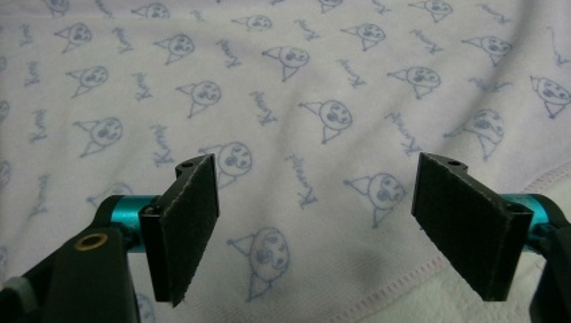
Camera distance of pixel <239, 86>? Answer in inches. Roughly 7.0 inches
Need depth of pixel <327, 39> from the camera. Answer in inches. Roughly 7.8 inches
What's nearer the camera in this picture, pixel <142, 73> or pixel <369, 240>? Pixel <369, 240>
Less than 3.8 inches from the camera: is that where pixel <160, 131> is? No
